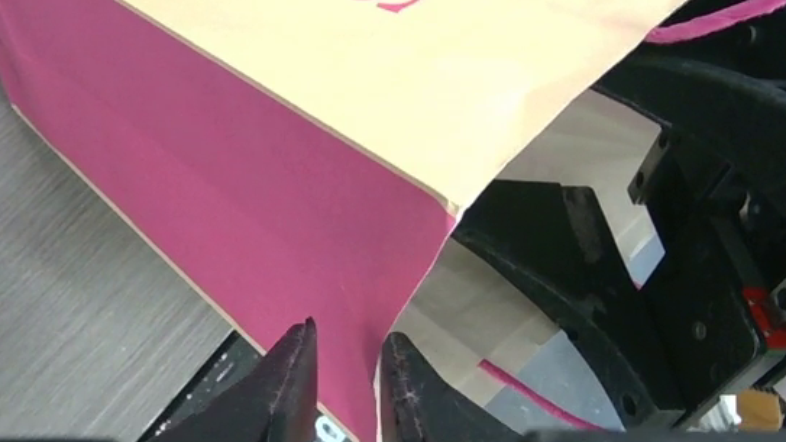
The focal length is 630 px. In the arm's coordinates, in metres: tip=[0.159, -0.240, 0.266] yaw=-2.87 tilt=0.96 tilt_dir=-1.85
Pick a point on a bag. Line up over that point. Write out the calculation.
Bag: at (285, 84)
Going straight down, the gripper lands at: (341, 332)
Error right in the image ≈ -0.020 m
Error up in the image ≈ 0.054 m
Image right, in the arm's axes = (cos(yaw), sin(yaw)) = (cos(-2.87), sin(-2.87)) = (-0.963, -0.268)
Image up, in the arm's axes = (-sin(yaw), cos(yaw)) = (0.268, -0.963)
Move = error right × image right + error up × image up = -0.020 × (-0.963, -0.268) + 0.054 × (0.268, -0.963) = (0.034, -0.047) m
Target = tip + move = (0.159, -0.240) + (0.034, -0.047) = (0.193, -0.287) m
Length of the move = √(0.034² + (-0.047)²) = 0.058 m
Already lined up (within 0.02 m)? 0.058 ≥ 0.02, so no
